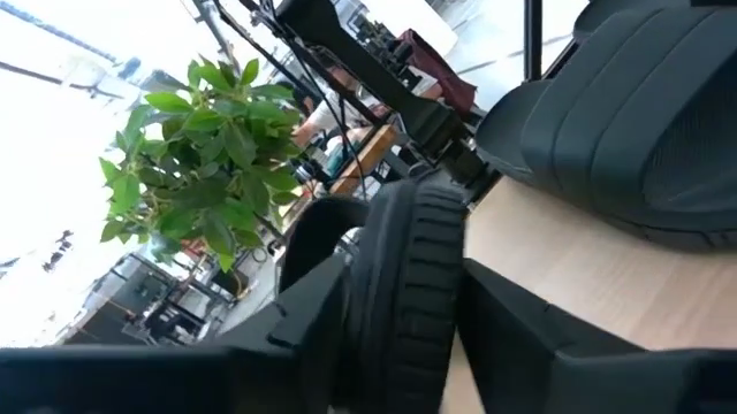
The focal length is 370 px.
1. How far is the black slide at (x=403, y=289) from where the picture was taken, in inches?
Roughly 3.1 in.
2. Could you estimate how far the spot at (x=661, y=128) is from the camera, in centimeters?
That's 13.2 cm.
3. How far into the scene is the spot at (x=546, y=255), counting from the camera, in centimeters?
Close to 20.7 cm.
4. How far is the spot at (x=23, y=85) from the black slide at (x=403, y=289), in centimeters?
About 420.1 cm apart.
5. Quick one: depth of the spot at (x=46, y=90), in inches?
Approximately 126.6 in.
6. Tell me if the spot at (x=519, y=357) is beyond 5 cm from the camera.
Yes.
